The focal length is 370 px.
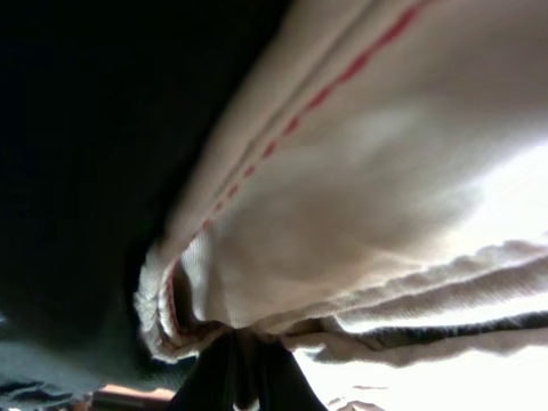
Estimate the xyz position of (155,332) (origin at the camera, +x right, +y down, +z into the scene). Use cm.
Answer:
(-3.5, 3.7, 10.6)

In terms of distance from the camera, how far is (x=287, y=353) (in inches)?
2.92

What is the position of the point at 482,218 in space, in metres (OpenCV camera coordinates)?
(0.050, 0.003, 0.092)

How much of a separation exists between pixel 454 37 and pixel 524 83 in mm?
18

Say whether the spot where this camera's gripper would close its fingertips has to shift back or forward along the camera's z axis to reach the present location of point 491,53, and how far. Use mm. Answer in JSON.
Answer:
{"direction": "back", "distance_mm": 17}

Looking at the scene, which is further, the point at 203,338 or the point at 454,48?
the point at 203,338

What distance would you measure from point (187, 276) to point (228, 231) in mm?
18

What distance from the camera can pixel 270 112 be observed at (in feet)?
0.266

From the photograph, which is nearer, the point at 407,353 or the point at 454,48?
the point at 454,48

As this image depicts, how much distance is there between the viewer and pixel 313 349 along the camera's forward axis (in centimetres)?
10.9

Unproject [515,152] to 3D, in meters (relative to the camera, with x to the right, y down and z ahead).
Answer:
(0.053, -0.012, 0.086)

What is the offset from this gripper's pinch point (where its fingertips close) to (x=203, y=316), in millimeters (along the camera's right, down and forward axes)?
(-12, -2, 10)

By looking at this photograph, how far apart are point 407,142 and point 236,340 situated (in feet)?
0.198

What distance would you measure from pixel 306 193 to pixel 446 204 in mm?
33

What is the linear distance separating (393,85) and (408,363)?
0.260 feet

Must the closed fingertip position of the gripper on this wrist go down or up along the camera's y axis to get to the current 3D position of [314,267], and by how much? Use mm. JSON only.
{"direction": "up", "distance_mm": 18}

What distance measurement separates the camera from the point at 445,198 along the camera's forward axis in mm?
90

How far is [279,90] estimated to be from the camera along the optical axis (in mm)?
79

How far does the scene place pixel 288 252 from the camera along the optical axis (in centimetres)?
9.8

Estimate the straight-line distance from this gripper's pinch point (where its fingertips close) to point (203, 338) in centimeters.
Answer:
1.6

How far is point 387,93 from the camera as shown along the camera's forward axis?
81mm

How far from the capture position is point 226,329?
0.087m

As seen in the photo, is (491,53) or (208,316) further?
(208,316)

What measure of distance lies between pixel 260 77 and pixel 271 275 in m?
0.051

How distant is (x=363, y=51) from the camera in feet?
0.251
